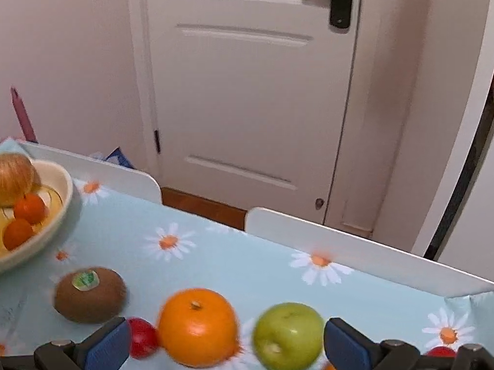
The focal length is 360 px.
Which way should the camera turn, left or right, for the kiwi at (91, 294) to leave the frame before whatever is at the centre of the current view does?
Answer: right
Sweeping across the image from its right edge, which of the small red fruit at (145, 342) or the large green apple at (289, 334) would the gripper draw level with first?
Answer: the large green apple
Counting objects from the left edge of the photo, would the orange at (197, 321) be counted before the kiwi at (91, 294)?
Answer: no
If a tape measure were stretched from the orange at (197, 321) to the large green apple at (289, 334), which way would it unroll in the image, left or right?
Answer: right
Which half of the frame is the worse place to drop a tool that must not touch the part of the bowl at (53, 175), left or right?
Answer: left
